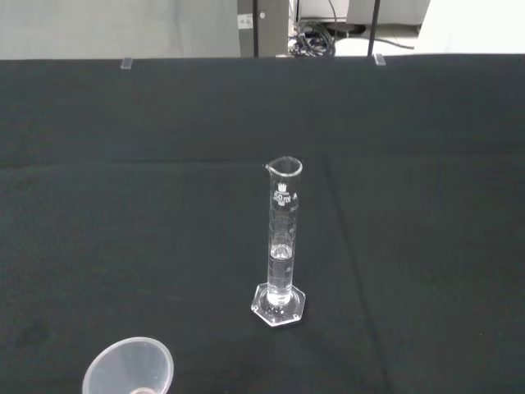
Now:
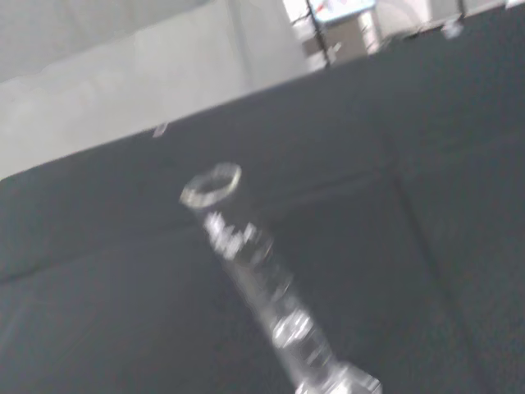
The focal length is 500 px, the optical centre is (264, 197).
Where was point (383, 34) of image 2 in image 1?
[300, 15]
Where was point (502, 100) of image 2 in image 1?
[403, 131]
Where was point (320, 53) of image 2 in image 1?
[246, 16]
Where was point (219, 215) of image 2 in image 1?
[284, 183]
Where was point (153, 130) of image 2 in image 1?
[119, 63]
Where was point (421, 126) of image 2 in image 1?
[348, 133]
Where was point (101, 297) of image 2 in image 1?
[93, 200]
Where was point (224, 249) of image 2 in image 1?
[278, 201]
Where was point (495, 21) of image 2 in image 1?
[408, 65]
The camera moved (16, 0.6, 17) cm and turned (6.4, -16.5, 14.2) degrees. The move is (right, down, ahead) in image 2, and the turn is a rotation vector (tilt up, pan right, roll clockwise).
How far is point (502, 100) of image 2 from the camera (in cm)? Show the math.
In image 1: (403, 131)
Lens distortion: small
With the camera's turn undone = (403, 131) rotated by (-6.4, 16.5, -14.2) degrees = (555, 127)
Parallax in x = 555 − 502 = 53 px
Pixels from centre = 555 − 264 = 291 px
Depth = (focal length × move right − pixels from centre × move ahead) / parallax = (500 × 16 − 291 × 17) / 53 = (8000 − 4947) / 53 = 3053 / 53 = 57.6 cm
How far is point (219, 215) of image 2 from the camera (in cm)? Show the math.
In image 1: (284, 183)
Lens distortion: small
With the camera's turn undone = (284, 183) rotated by (-6.4, 16.5, -14.2) degrees = (436, 216)
Parallax in x = 436 − 219 = 217 px
Pixels from centre = 436 − 264 = 172 px
Depth = (focal length × move right − pixels from centre × move ahead) / parallax = (500 × 16 − 172 × 17) / 217 = (8000 − 2924) / 217 = 5076 / 217 = 23.4 cm
